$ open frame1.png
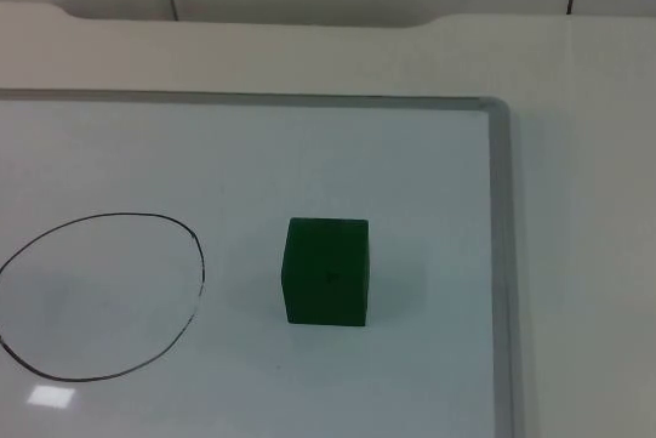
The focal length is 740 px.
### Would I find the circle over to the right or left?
left

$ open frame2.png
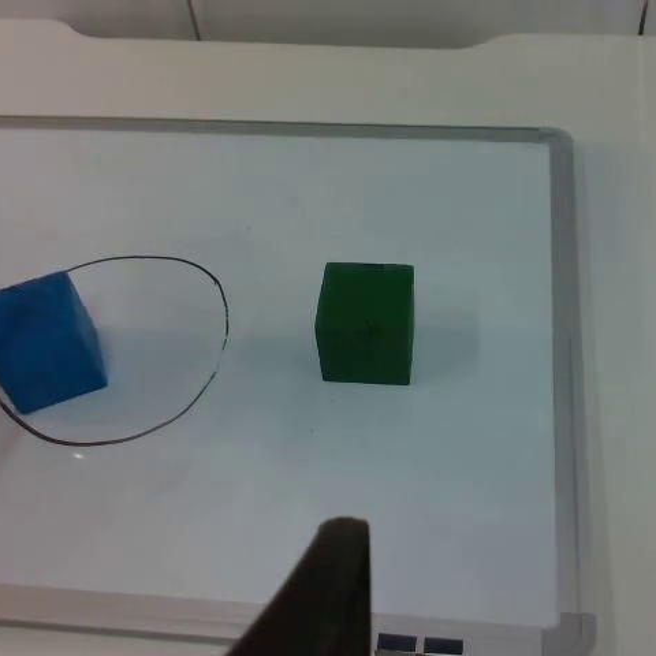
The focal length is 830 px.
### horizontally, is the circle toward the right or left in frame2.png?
left

